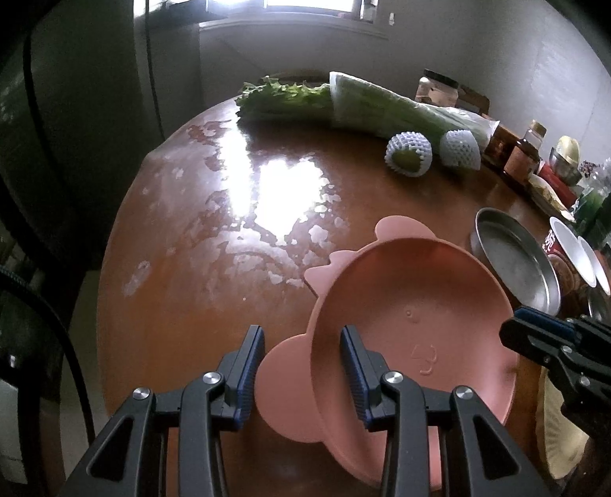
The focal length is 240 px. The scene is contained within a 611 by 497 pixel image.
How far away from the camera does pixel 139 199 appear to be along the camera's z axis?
0.651 ft

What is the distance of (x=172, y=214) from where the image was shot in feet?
0.612

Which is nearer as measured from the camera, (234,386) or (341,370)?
(234,386)

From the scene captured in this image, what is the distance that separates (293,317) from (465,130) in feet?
1.098

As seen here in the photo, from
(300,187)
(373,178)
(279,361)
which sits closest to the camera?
(279,361)

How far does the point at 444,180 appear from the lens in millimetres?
280

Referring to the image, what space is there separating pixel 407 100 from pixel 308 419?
36.3 cm

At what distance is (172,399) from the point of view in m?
0.063

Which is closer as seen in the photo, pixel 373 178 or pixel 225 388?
pixel 225 388

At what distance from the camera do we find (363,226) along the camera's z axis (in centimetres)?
19.8

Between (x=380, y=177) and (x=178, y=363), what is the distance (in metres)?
0.255

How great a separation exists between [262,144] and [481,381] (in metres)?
0.321

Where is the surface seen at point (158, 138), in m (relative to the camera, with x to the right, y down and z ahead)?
(-0.461, -0.358, 0.610)

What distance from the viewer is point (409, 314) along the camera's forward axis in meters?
0.141

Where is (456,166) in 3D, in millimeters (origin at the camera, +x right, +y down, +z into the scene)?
(204, -116, 270)

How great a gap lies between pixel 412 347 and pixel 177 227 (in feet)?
0.630

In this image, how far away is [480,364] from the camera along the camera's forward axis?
11.4 cm

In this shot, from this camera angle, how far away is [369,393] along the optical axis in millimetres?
68

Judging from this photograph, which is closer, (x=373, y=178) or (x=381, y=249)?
(x=381, y=249)

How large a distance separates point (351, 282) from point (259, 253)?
69mm

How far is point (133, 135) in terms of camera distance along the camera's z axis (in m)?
0.533

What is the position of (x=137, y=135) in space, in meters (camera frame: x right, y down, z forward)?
(-0.496, -0.350, 0.537)

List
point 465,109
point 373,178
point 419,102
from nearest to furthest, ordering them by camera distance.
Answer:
point 373,178 → point 419,102 → point 465,109
